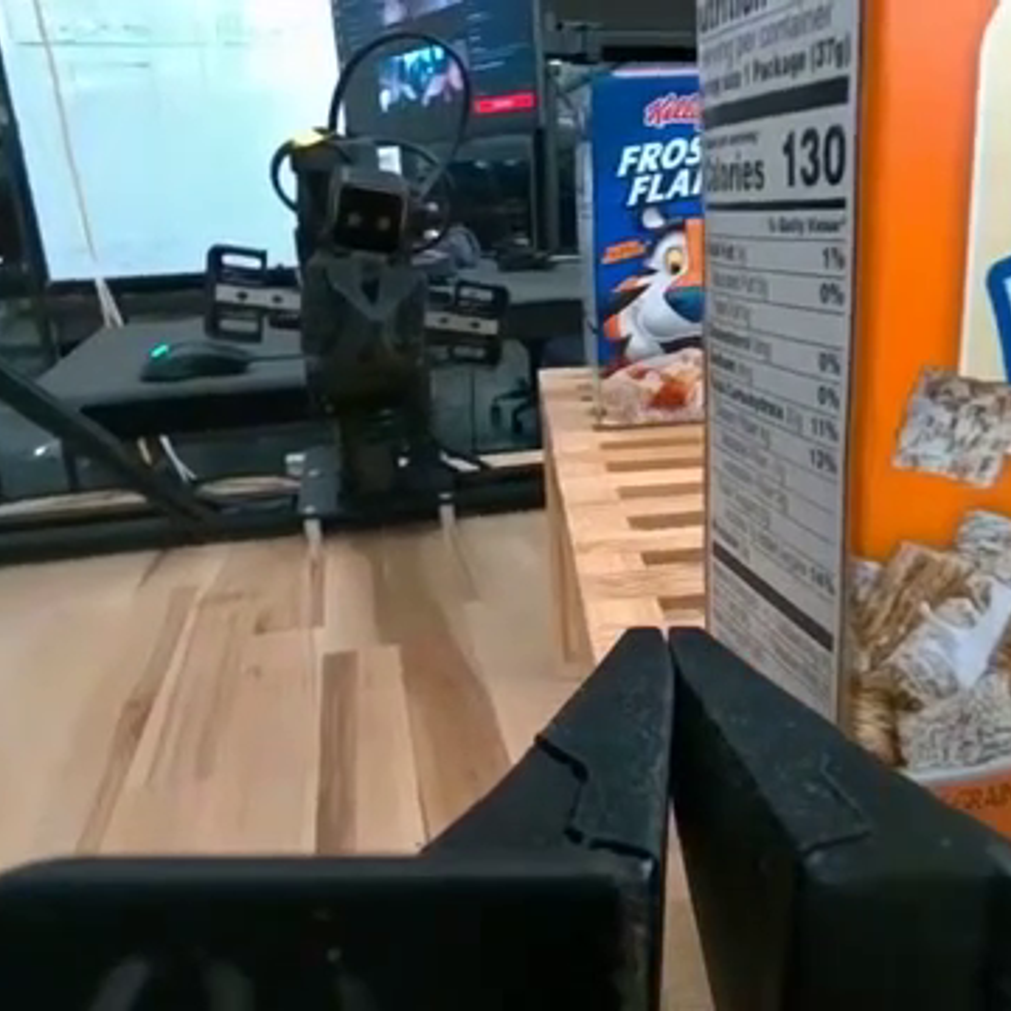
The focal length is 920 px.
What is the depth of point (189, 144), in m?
2.820
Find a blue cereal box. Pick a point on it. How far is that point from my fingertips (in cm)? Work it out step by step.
Where the fingertips would meet: pixel (677, 661), depth: about 10.9 cm
Blue cereal box: pixel (641, 102), depth: about 30.5 cm
Ahead = object depth - fingertip depth = 30.5 - 10.9 = 19.6 cm
Right of the fingertips: about 0.7 cm
Down from the fingertips: about -15.4 cm
Total distance = sqrt(ahead^2 + right^2 + down^2) = sqrt(19.6^2 + 0.7^2 + (-15.4)^2) = 24.9 cm
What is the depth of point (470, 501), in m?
0.779
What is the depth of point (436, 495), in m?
0.757
